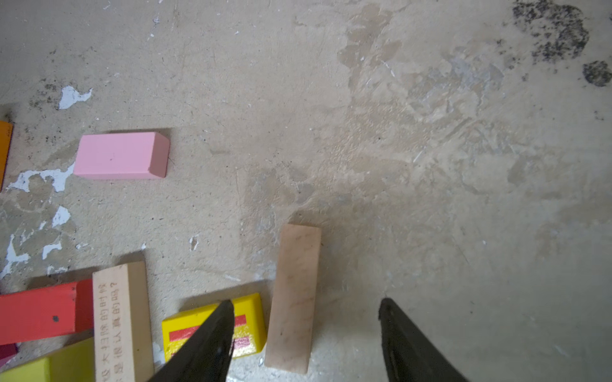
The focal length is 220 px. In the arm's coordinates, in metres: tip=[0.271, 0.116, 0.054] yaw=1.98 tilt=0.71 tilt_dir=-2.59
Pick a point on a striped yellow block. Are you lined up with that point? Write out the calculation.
Striped yellow block: at (253, 314)
Going straight down, the gripper lands at: (309, 295)
Error right in the picture ≈ -0.033 m
Error up in the picture ≈ -0.011 m
Picture right, in the arm's axes = (cos(yaw), sin(yaw)) = (cos(1.98), sin(1.98)) = (-0.398, 0.917)
Picture up, in the arm's axes = (-sin(yaw), cos(yaw)) = (-0.917, -0.398)
Move = error right · picture right + error up · picture up = -0.033 · (-0.398, 0.917) + (-0.011) · (-0.917, -0.398) = (0.023, -0.026) m
Target = tip + move = (0.271, 0.116) + (0.023, -0.026) = (0.294, 0.090) m
Distance to move = √(0.023² + (-0.026)²) = 0.035 m
Lined up (within 0.02 m)? 0.035 ≥ 0.02, so no
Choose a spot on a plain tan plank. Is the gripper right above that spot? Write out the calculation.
Plain tan plank: at (295, 264)
Going straight down, the gripper lands at: (309, 295)
Error right in the picture ≈ -0.008 m
Error up in the picture ≈ 0.016 m
Picture right, in the arm's axes = (cos(yaw), sin(yaw)) = (cos(1.98), sin(1.98)) = (-0.398, 0.917)
Picture up, in the arm's axes = (-sin(yaw), cos(yaw)) = (-0.917, -0.398)
Move = error right · picture right + error up · picture up = -0.008 · (-0.398, 0.917) + 0.016 · (-0.917, -0.398) = (-0.011, -0.014) m
Target = tip + move = (0.271, 0.116) + (-0.011, -0.014) = (0.260, 0.102) m
Distance to move = √((-0.011)² + (-0.014)²) = 0.018 m
Lined up (within 0.02 m)? 0.018 < 0.02, so yes
